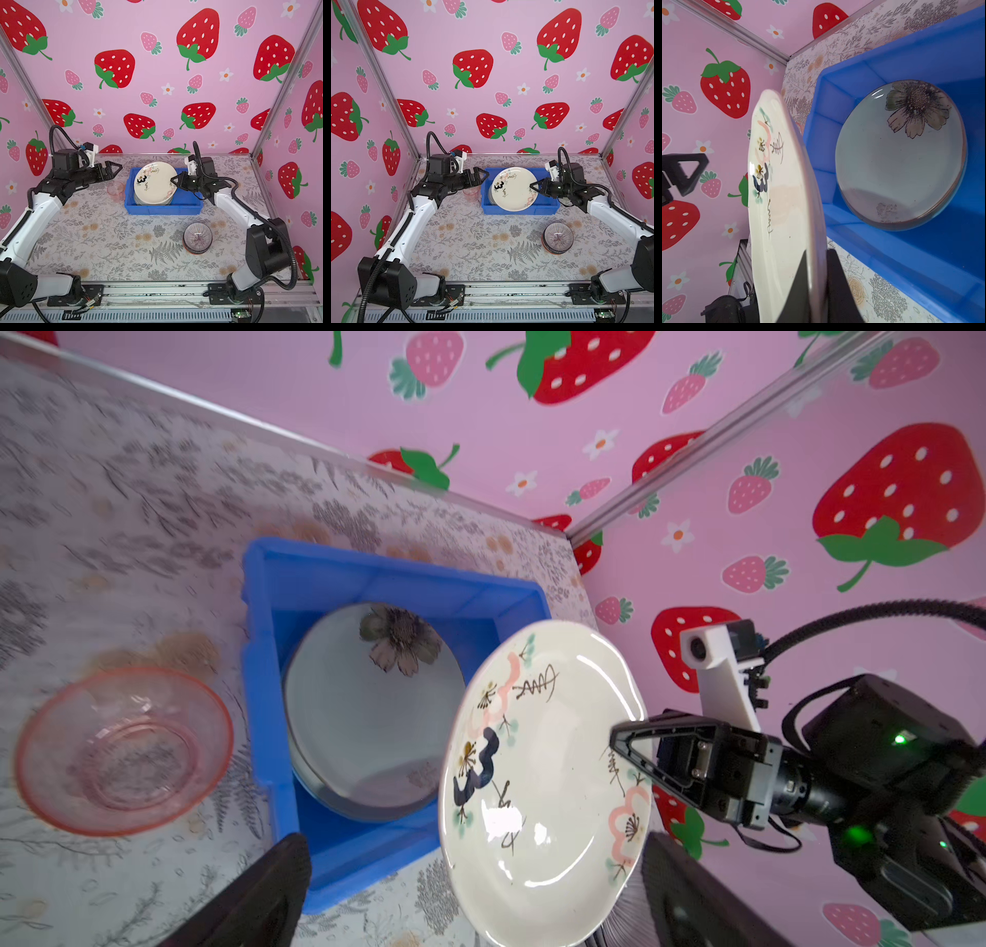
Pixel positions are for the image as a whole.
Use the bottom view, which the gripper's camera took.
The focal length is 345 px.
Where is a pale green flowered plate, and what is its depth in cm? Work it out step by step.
Pixel: (368, 715)
Opposite edges: (338, 813), (396, 606)
Size in pixels = sqrt((396 - 338)**2 + (813 - 606)**2) = 215 px
Actual size ~ 20.2 cm
Distance from the camera = focal length * actual size / size in pixels = 345 * 20.2 / 215 = 32.4 cm
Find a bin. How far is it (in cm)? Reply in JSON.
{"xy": [267, 650], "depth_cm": 23.6}
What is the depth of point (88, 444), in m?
0.287
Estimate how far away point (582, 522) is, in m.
0.854
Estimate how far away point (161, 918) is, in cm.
23.4
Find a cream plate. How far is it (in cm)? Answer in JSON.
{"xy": [539, 784], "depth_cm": 23.5}
